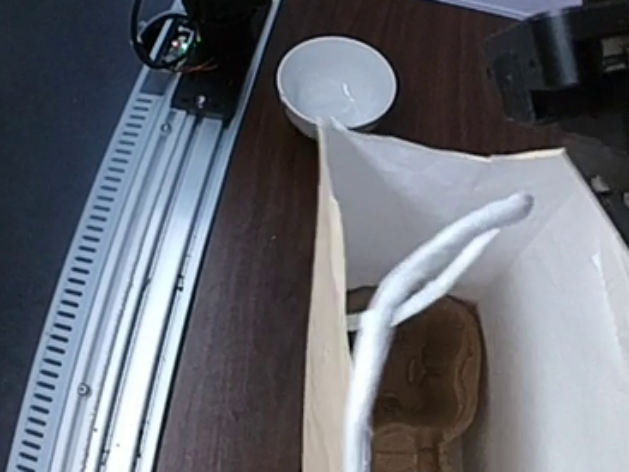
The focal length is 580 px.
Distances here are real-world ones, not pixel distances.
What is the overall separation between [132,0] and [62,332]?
1.358 ft

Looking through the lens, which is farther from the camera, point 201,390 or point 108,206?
point 108,206

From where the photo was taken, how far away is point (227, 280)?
1.715ft

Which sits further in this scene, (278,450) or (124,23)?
(124,23)

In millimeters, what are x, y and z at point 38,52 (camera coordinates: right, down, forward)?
(-334, -212, 620)

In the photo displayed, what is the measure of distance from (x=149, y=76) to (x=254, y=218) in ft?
0.71

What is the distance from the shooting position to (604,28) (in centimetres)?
8.4

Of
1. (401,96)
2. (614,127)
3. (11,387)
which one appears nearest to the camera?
(614,127)

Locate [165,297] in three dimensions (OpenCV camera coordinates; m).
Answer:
(-0.134, 0.056, 0.511)

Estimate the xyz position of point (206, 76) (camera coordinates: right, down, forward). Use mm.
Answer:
(-119, -171, 610)

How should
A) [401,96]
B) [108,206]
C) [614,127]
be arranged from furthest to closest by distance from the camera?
[401,96]
[108,206]
[614,127]

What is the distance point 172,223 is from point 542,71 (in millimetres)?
481

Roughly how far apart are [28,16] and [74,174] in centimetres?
26.3

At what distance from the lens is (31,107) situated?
586 mm

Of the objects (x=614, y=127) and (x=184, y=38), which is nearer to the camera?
(x=614, y=127)

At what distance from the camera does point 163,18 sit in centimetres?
65.0

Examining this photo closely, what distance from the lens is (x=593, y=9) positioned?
8.3cm

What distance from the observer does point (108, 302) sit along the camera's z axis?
0.50m

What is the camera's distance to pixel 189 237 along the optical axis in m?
0.54

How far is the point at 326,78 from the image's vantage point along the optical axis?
59.4 centimetres

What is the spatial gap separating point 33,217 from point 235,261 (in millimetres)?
210

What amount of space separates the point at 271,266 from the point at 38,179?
258mm

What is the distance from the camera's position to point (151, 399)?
1.546ft
